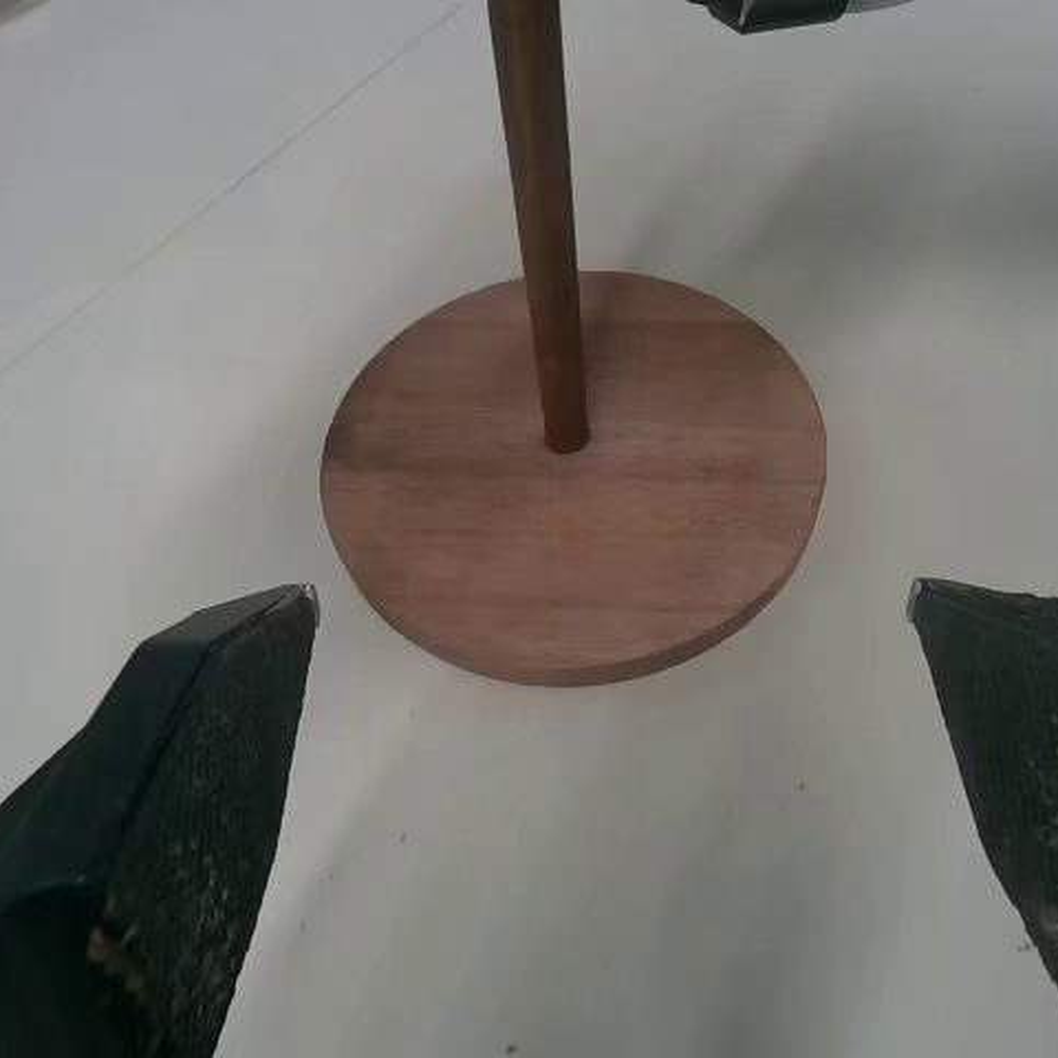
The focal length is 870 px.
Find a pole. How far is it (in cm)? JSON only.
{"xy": [527, 31], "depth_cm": 14.1}
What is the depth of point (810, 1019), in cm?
16.1
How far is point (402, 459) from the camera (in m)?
0.239
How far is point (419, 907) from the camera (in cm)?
18.2
